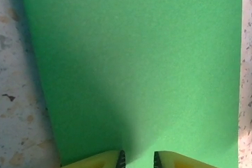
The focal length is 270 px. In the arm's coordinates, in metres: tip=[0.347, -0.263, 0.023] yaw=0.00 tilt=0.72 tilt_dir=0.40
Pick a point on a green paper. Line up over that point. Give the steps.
Green paper: pixel (129, 31)
Where the gripper would land: (120, 150)
Offset right in the image ≈ 0.003 m
Offset up in the image ≈ 0.044 m
Image right, in the arm's axes = (cos(yaw), sin(yaw)) = (cos(0.00), sin(0.00)) = (1.000, 0.000)
Image up, in the arm's axes = (-sin(yaw), cos(yaw)) = (0.000, 1.000)
Move = offset right * image right + offset up * image up = 0.003 * (1.000, 0.000) + 0.044 * (0.000, 1.000) = (0.003, 0.044) m
Goal = tip + move = (0.347, -0.263) + (0.003, 0.044) = (0.350, -0.219) m
Distance to move = sqrt(0.003^2 + 0.044^2) = 0.044 m
Lined up to begin with (within 0.02 m)? 0.044 >= 0.02, so no
